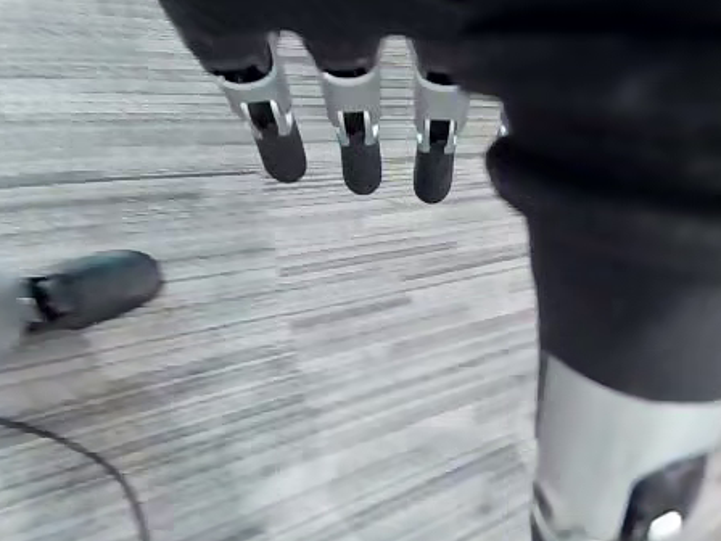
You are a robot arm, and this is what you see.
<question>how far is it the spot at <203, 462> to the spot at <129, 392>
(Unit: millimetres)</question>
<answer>About 111 millimetres.</answer>
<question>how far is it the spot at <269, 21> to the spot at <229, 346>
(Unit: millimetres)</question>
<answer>About 549 millimetres.</answer>
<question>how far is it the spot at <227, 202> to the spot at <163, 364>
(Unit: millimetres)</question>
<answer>About 199 millimetres.</answer>
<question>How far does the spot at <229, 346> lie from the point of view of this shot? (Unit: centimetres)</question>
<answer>About 58.2 centimetres.</answer>
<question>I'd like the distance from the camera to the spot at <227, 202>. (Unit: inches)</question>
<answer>About 23.7 inches.</answer>
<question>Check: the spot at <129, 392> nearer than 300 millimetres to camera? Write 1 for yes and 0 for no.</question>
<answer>0</answer>
